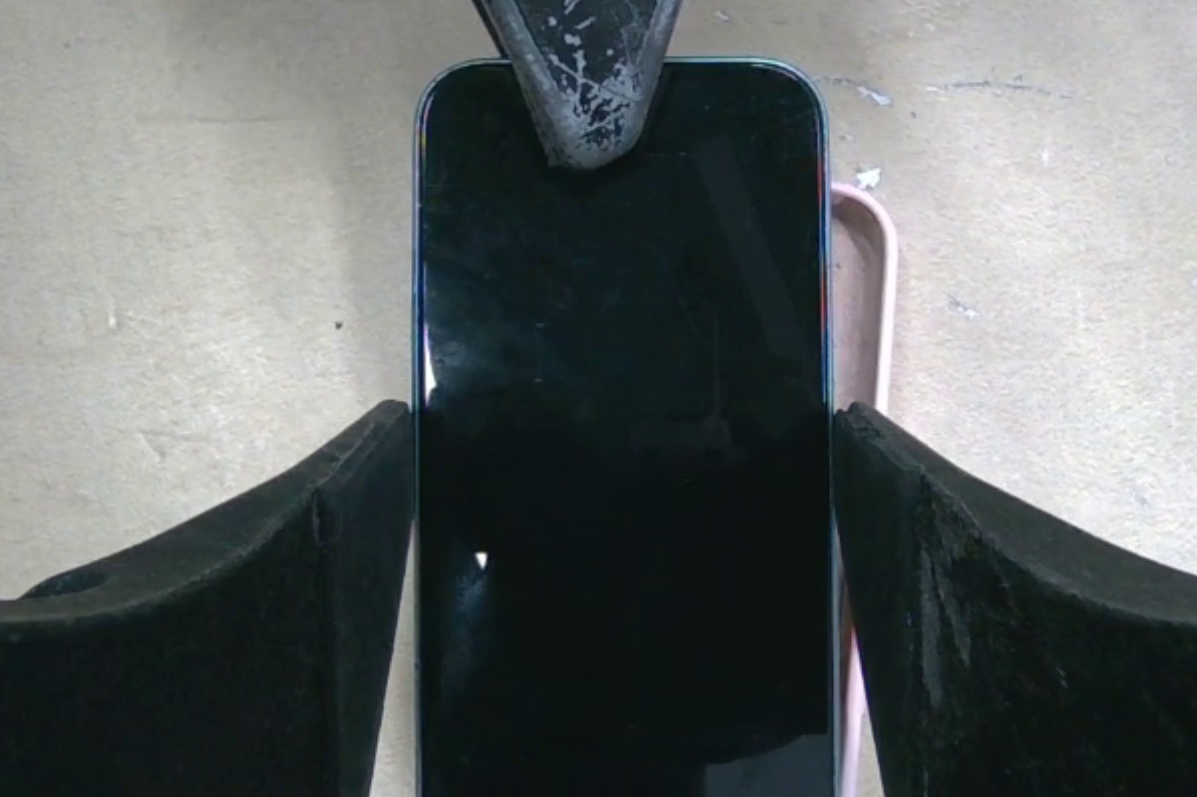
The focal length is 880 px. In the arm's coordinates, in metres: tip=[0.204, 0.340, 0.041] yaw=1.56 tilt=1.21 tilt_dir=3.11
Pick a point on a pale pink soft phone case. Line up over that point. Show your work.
Pale pink soft phone case: pixel (864, 298)
Going straight down, the gripper lands at: (627, 420)
Error right in the picture ~ 0.054 m
Error up in the picture ~ 0.036 m
Picture right, in the arm's axes = (cos(yaw), sin(yaw)) = (cos(1.56), sin(1.56)) = (0.011, 1.000)
Picture up, in the arm's axes = (-sin(yaw), cos(yaw)) = (-1.000, 0.011)
Move = error right * picture right + error up * picture up = 0.054 * (0.011, 1.000) + 0.036 * (-1.000, 0.011) = (-0.035, 0.054) m
Goal = tip + move = (0.204, 0.340) + (-0.035, 0.054) = (0.169, 0.394) m
Length of the move = sqrt((-0.035)**2 + 0.054**2) = 0.064 m
Lined up to begin with (within 0.02 m)? 0.064 >= 0.02, so no
